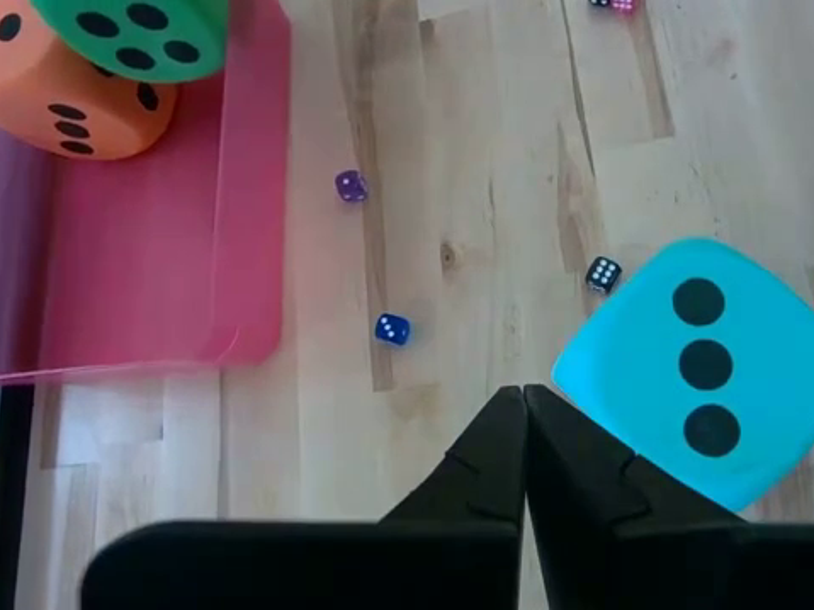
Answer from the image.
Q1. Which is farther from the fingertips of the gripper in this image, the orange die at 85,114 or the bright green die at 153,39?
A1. The orange die

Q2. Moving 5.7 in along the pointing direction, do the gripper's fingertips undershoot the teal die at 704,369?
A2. No

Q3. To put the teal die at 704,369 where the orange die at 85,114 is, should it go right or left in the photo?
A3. Left

